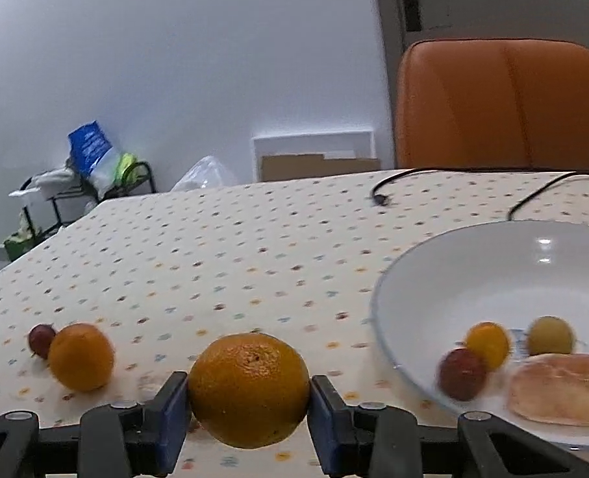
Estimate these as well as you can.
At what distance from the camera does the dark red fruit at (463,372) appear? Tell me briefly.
That's 209 millimeters.
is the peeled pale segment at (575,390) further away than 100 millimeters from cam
Yep.
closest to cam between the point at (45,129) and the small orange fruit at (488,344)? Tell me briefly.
The small orange fruit at (488,344) is closer to the camera.
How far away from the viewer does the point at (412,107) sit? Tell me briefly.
Looks like 596 millimeters.
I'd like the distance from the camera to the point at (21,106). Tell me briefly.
It's roughly 2004 millimeters from the lens.
